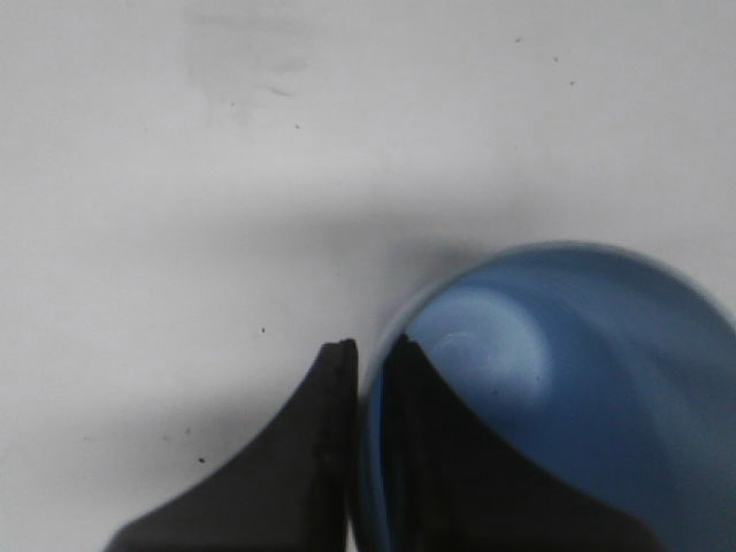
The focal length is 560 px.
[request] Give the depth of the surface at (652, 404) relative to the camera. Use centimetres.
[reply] Approximately 15.7 cm.
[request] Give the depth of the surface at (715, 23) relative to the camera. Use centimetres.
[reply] Approximately 18.9 cm.
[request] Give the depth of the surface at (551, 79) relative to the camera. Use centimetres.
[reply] Approximately 18.4 cm.
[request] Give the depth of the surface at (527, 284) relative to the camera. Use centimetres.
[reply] Approximately 17.7 cm.
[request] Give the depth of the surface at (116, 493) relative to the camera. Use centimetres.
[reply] Approximately 16.8 cm.
